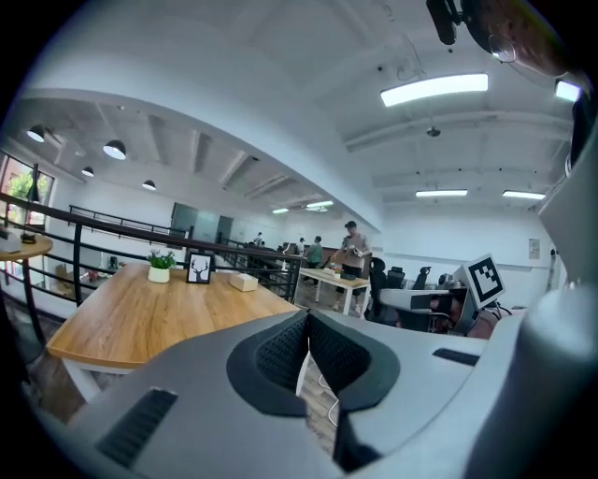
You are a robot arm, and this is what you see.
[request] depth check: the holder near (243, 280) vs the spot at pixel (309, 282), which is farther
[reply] the spot at pixel (309, 282)
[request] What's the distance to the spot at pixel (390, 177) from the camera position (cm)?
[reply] 356 centimeters
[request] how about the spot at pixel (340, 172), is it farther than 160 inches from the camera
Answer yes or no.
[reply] no
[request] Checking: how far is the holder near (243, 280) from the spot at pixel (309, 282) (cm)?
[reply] 402 centimeters
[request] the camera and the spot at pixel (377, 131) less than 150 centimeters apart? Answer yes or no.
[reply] no
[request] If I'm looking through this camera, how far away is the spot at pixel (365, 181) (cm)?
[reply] 358 centimeters
